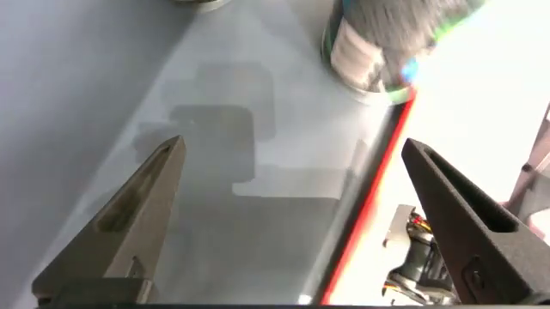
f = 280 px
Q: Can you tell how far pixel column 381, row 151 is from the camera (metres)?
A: It's 0.160 meters away.
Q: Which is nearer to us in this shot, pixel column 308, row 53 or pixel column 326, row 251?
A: Pixel column 326, row 251 sits closer.
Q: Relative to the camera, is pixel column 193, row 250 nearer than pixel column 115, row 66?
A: yes
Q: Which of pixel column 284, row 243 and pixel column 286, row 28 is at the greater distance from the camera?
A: Pixel column 286, row 28 lies farther out.
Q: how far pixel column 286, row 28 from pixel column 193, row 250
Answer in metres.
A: Best guess: 0.142 meters.
